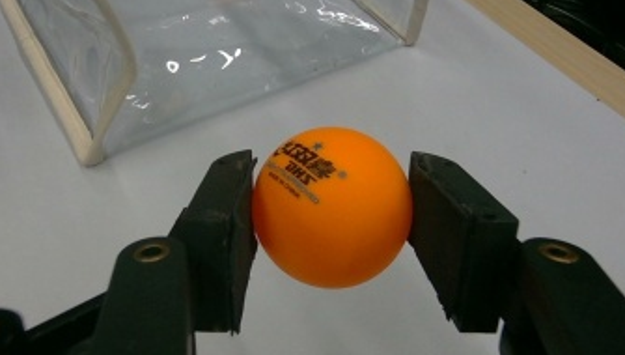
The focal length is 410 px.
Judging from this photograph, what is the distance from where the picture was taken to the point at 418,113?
10.75 inches

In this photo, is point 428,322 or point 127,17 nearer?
point 428,322

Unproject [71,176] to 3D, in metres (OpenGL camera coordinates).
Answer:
(-0.128, 0.000, -0.210)

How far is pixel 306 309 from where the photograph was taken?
0.191m

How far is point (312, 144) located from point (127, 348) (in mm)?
46

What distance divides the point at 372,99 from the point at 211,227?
0.224 meters

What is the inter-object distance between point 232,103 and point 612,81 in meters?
0.332

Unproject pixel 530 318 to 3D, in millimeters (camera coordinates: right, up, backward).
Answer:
(34, -22, -66)

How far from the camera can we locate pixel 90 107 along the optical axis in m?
0.236

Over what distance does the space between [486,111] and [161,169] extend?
0.711 feet

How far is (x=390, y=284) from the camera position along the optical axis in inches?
7.99

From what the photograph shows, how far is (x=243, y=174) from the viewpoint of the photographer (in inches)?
3.29

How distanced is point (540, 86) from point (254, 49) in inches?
8.44

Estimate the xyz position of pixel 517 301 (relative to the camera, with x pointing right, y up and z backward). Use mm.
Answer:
(34, -21, -69)

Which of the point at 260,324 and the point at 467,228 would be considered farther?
the point at 260,324

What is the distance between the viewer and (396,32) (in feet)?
1.033

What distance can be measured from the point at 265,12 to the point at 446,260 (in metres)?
0.283

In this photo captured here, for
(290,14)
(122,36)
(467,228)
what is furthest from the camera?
(290,14)

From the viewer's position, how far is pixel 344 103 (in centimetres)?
26.7

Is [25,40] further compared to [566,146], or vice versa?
[566,146]

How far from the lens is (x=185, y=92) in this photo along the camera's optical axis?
0.831 feet

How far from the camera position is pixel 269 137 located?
0.243 meters

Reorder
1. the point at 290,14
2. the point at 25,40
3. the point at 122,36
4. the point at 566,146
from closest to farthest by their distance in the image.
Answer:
the point at 122,36 < the point at 25,40 < the point at 566,146 < the point at 290,14
